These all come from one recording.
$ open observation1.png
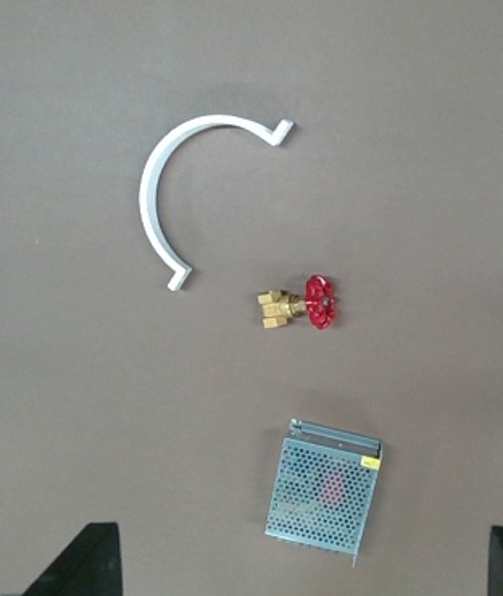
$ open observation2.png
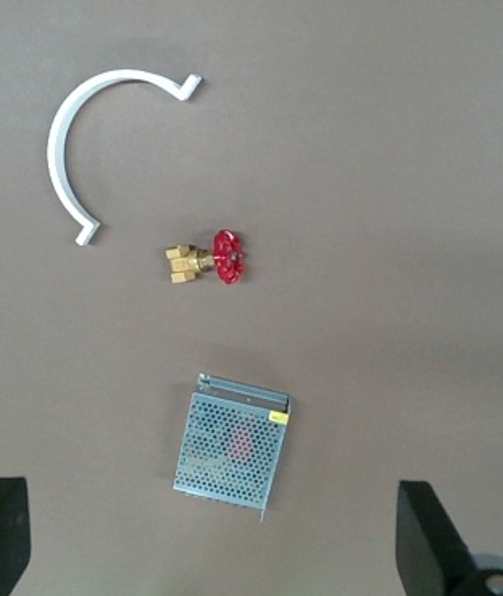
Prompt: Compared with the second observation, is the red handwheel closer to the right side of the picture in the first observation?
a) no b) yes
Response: b) yes

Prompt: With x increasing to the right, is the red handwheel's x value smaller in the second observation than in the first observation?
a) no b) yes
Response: b) yes

